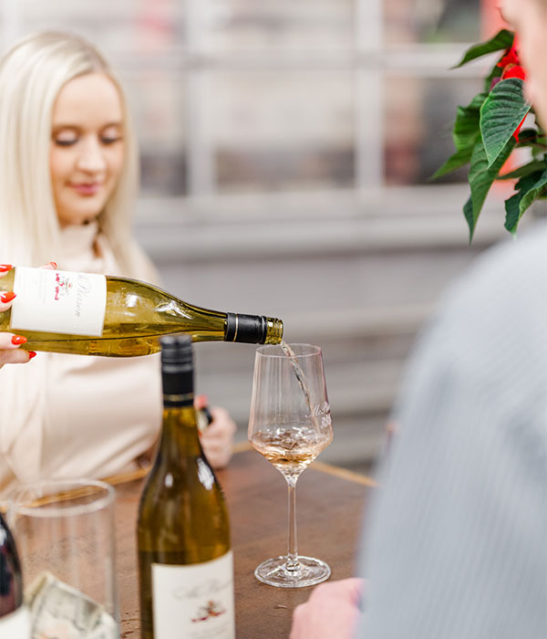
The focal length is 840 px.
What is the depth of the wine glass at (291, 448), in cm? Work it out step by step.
Opposite edges: (289, 345), (289, 589)
True size ≈ 25.2 cm
Size in the image = 589 − 345 = 244 px
Depth = focal length × true size ÷ size in the image = 840 × 25.2 ÷ 244 = 86.8 cm
